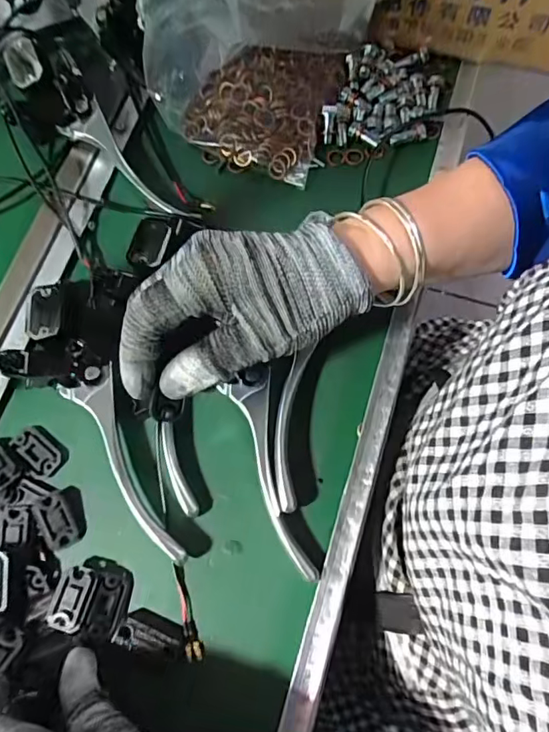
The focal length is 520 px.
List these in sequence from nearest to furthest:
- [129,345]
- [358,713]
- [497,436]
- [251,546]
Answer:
[497,436] → [129,345] → [251,546] → [358,713]

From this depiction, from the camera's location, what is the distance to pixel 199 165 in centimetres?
43.3

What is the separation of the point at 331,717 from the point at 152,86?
0.52 metres

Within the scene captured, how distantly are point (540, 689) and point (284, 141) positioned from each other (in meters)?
0.39

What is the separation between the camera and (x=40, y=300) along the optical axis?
0.36m

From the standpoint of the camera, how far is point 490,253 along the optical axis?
0.987 ft

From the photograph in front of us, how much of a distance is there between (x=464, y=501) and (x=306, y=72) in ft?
1.22

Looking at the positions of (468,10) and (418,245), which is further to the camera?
(468,10)

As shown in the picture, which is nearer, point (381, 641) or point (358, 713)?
point (381, 641)

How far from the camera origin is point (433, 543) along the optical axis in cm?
25.8

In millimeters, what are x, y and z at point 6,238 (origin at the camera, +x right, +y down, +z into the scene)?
(-218, -104, 421)

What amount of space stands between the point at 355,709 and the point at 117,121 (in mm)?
526

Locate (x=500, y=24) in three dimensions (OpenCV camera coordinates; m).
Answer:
(0.179, -0.271, 0.412)

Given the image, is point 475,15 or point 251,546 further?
point 475,15

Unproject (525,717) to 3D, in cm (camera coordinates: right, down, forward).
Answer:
(9.7, 13.6, 20.0)

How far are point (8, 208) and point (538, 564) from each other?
17.28 inches

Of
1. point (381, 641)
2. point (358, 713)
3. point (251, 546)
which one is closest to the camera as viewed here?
point (251, 546)

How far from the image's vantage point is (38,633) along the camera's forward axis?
31.9 centimetres

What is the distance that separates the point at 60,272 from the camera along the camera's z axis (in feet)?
1.30

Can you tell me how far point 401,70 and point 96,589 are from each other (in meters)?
0.47

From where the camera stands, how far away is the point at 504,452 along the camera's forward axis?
0.21m

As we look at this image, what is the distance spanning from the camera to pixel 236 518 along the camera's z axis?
1.148 feet

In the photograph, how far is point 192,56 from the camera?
0.41m
